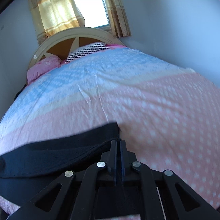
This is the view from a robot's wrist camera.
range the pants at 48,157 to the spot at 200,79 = 54.5 centimetres
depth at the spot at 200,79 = 28.5 centimetres
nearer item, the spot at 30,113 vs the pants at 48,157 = the pants at 48,157
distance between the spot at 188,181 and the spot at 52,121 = 40.6 centimetres
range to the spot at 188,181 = 10.1 centimetres
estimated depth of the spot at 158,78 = 34.5 centimetres
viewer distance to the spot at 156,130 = 19.7 centimetres
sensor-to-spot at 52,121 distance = 32.5 centimetres
